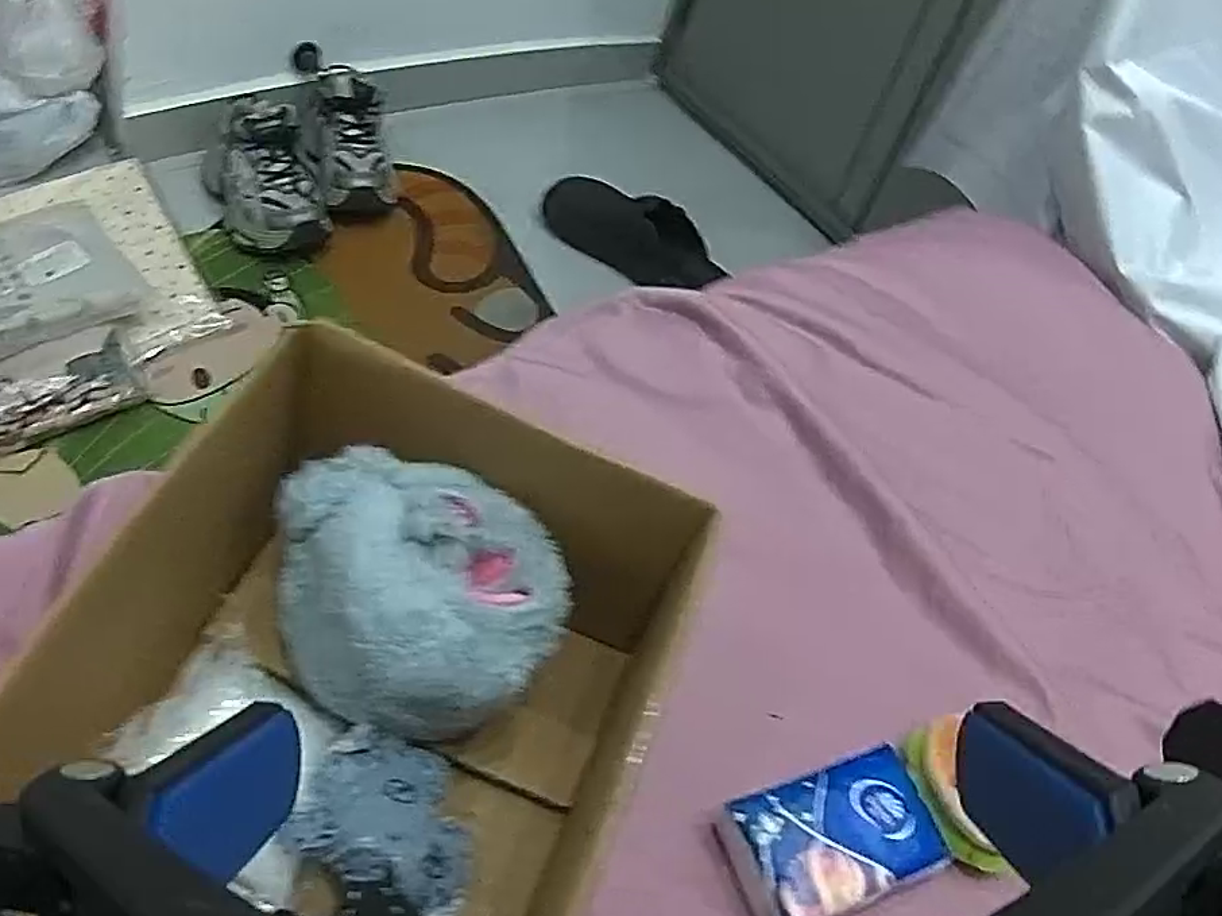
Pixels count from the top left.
The blue tissue pack at pixel (x=818, y=846) lies at roughly 11.9 inches from the camera.
The estimated width of the grey fluffy plush at pixel (x=421, y=603) is 3.4 inches.
The estimated distance from the grey fluffy plush at pixel (x=421, y=603) to the blue tissue pack at pixel (x=818, y=846) is 5.8 inches.
